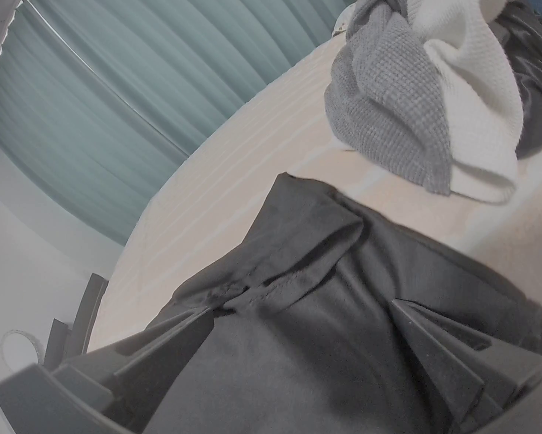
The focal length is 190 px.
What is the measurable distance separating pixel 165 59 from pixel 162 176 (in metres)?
0.917

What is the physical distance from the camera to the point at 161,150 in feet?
4.557

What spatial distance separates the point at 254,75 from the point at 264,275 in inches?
53.01

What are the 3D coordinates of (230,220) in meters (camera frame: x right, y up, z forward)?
(-0.049, -0.005, 0.233)

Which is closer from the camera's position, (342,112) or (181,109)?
(342,112)

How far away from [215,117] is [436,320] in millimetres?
1482

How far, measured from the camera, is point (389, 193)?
0.364ft

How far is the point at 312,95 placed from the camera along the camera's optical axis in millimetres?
306

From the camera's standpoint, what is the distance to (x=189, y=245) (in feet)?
0.930

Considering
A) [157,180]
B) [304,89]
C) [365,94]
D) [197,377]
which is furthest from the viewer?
[157,180]

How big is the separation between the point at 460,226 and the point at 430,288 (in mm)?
38

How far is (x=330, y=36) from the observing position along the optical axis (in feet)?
2.955

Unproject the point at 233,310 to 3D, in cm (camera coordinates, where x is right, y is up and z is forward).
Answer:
(-2.8, -6.6, 13.0)

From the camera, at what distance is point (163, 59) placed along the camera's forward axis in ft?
3.132

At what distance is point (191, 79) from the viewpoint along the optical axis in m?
1.071

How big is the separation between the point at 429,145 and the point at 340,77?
0.321 ft

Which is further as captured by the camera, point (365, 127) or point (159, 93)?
point (159, 93)

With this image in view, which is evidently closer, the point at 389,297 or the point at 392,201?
the point at 389,297

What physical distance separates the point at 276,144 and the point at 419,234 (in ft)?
0.763

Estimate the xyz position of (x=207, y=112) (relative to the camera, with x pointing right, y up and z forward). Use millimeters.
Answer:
(-458, 718, 1228)

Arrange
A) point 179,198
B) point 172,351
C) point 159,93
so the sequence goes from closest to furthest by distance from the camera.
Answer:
point 172,351, point 179,198, point 159,93

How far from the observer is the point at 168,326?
6.9 cm

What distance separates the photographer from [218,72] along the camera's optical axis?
1054mm
